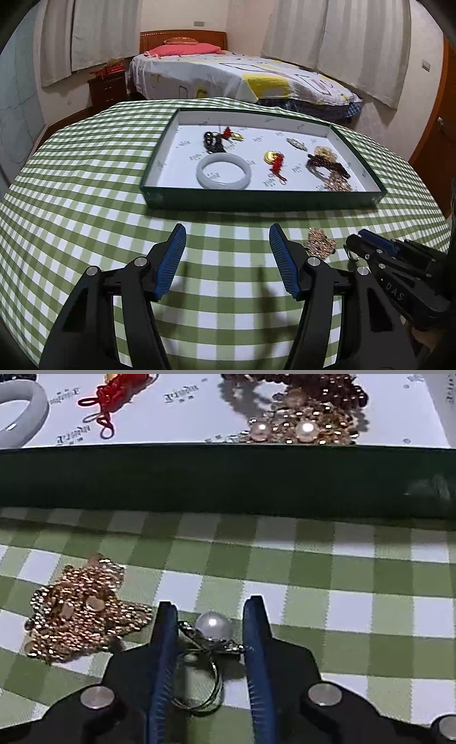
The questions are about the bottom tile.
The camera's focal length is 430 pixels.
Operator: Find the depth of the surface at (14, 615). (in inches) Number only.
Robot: 5.6
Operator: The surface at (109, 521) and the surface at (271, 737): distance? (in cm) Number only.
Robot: 11.3
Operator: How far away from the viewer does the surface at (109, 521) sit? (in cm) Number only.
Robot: 16.1
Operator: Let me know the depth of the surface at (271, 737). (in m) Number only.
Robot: 0.074
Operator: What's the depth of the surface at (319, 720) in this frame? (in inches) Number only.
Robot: 3.0
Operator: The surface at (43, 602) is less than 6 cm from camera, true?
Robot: No
